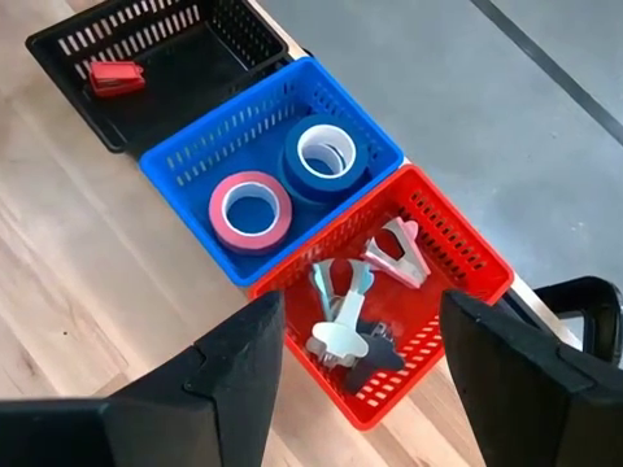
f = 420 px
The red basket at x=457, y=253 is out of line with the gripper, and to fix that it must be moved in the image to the left.
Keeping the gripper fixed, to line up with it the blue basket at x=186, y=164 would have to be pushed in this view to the right.
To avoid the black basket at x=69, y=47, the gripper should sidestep right.
